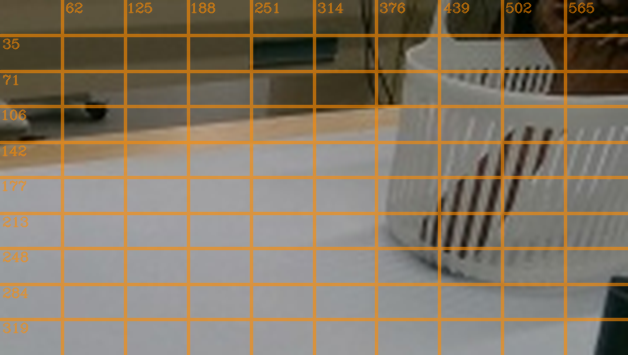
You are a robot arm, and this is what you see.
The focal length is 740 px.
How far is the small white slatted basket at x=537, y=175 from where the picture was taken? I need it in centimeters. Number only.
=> 35
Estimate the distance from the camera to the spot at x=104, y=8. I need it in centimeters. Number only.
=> 145
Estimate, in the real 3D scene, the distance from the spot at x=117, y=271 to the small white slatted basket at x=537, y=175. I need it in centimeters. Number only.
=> 19
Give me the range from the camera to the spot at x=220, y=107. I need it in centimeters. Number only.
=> 211
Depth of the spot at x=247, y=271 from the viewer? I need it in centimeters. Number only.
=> 35
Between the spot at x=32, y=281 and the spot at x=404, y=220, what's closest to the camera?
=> spot at x=32, y=281
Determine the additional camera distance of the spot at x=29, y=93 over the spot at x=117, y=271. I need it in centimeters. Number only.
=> 111
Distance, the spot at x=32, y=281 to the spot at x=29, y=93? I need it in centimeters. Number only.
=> 123
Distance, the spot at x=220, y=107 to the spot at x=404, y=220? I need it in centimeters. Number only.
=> 177
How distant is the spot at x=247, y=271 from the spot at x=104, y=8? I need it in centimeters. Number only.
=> 122
